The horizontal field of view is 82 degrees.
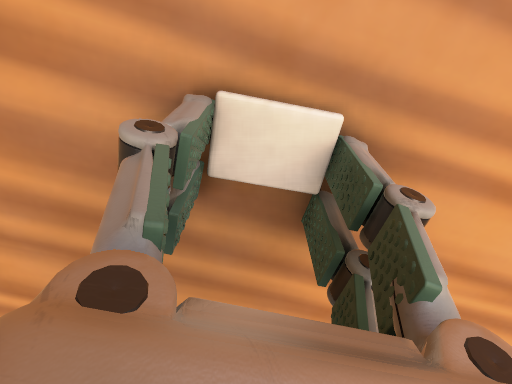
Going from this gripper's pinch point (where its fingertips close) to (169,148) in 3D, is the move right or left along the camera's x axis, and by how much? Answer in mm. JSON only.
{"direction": "left", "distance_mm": 26}

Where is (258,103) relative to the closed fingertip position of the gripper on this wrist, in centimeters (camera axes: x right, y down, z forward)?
(-0.2, -3.2, -0.8)

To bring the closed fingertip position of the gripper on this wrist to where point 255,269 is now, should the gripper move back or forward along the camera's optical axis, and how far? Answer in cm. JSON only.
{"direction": "forward", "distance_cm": 5.0}

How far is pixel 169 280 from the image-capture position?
4.1cm

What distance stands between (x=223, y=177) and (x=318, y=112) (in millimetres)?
52

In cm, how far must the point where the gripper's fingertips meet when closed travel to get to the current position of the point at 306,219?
3.6

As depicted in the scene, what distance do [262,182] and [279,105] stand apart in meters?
0.037

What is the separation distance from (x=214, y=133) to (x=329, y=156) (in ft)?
0.171

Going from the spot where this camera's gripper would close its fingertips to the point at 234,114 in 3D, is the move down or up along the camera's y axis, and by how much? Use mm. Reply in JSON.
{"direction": "up", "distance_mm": 28}

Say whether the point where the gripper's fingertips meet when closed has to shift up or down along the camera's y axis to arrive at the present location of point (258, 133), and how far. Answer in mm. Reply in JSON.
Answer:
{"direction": "up", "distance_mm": 21}

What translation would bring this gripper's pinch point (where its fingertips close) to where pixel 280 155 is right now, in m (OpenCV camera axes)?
(0.008, -0.012, 0.003)

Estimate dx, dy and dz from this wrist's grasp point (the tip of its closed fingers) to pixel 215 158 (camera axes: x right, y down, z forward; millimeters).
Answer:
(-22, -11, 4)

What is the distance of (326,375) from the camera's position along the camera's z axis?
3.4 centimetres

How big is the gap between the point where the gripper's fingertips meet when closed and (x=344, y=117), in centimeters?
4.6

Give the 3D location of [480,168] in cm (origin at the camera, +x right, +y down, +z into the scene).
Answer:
(10.9, -1.1, 14.2)

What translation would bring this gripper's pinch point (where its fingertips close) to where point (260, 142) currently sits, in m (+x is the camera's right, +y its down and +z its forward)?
(-0.001, -0.018, 0.000)

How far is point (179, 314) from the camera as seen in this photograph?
41 millimetres

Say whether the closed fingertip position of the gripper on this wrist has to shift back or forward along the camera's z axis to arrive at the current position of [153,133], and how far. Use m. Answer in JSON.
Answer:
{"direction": "back", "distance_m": 0.049}

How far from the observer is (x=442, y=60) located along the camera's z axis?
0.118 m

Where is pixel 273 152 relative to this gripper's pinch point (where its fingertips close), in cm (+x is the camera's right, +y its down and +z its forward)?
(0.4, -1.4, 0.3)
